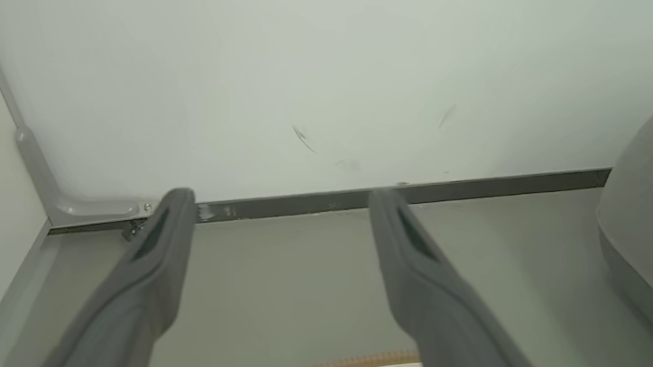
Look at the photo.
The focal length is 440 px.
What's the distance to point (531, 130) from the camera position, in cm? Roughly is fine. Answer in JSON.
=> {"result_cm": 86}
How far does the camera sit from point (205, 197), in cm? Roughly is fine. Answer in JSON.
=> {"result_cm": 86}
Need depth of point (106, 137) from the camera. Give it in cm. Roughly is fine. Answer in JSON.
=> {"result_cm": 76}
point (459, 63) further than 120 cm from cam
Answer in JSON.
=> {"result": false}
